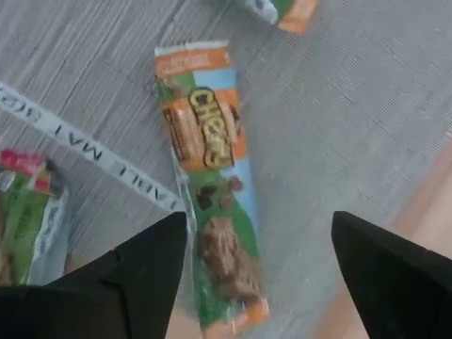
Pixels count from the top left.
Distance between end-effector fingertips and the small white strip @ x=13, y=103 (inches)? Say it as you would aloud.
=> four inches
